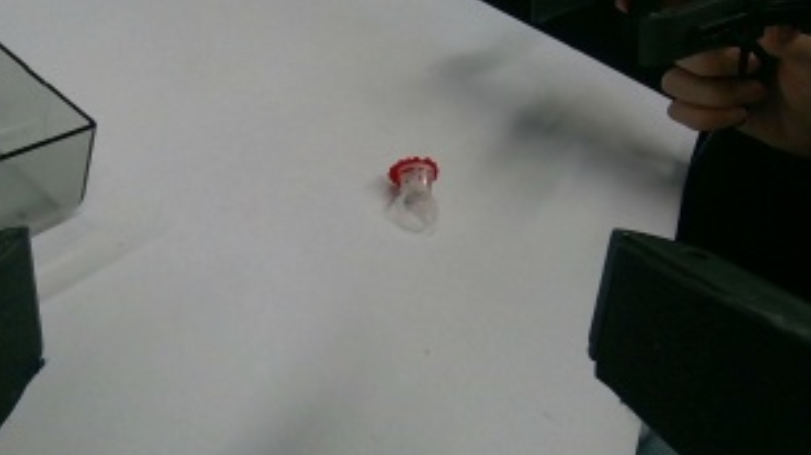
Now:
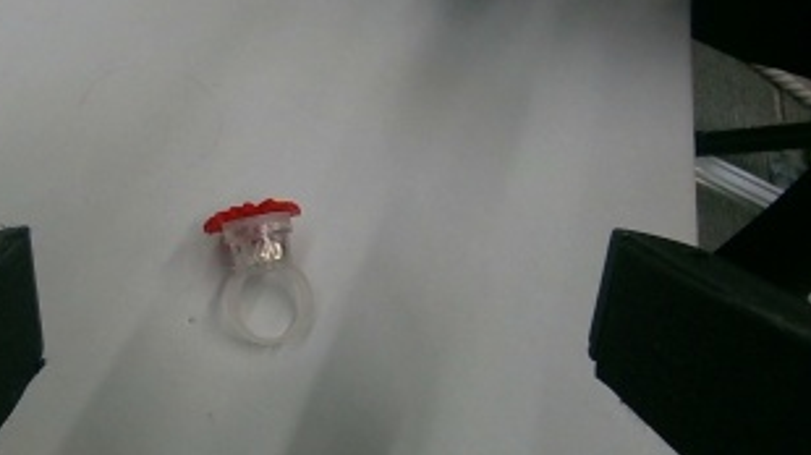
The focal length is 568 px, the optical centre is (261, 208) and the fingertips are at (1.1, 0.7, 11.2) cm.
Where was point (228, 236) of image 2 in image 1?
[403, 173]
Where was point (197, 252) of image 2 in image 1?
[380, 185]
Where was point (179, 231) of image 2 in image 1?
[372, 175]
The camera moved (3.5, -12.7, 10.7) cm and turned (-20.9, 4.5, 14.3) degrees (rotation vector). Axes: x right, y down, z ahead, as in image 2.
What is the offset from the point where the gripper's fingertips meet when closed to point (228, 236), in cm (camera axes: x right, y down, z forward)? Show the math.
Match in image 1: (403, 173)
Lens distortion: small
Corrected for the turn = (403, 173) rotated by (20.9, -4.5, -14.3) degrees = (327, -79)
Disparity in y = -79 - 236 = -315 px
Pixels from centre = -79 - 208 = -287 px
Depth = (focal length * move down - pixels from centre * move ahead) / disparity = (568 * (-12.7) - (-287) * 10.7) / (-315) = (-7213.6 - (-3070.9)) / (-315) = -4142.7 / (-315) = 13.2 cm
Right of the camera = (x - centre x) * depth / focal length = (228 - 261) * 13.2 / 568 = -0.8 cm
Down from the camera = (y - centre y) * depth / focal length = (236 - 208) * 13.2 / 568 = 0.7 cm
Offset = (right, down, depth) - fingertips = (-0.8, 0.7, 13.2) - (1.1, 0.7, 11.2) = (-1.9, 0.0, 2.0) cm
Would closing now pinch that exact spot? no
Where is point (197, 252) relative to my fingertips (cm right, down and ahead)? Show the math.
Match in image 1: (380, 185)
Lens distortion: small
Corrected for the turn = (380, 185) rotated by (20.9, -4.5, -14.3) degrees = (306, -58)
Disparity in y = -58 - 252 = -310 px
Pixels from centre = -58 - 208 = -266 px
Depth = (focal length * move down - pixels from centre * move ahead) / disparity = (568 * (-12.7) - (-266) * 10.7) / (-310) = (-7213.6 - (-2846.2)) / (-310) = -4367.4 / (-310) = 14.1 cm
Right of the camera = (x - centre x) * depth / focal length = (197 - 261) * 14.1 / 568 = -1.6 cm
Down from the camera = (y - centre y) * depth / focal length = (252 - 208) * 14.1 / 568 = 1.1 cm
Offset = (right, down, depth) - fingertips = (-1.6, 1.1, 14.1) - (1.1, 0.7, 11.2) = (-2.7, 0.4, 2.9) cm
Would closing now pinch that exact spot? no
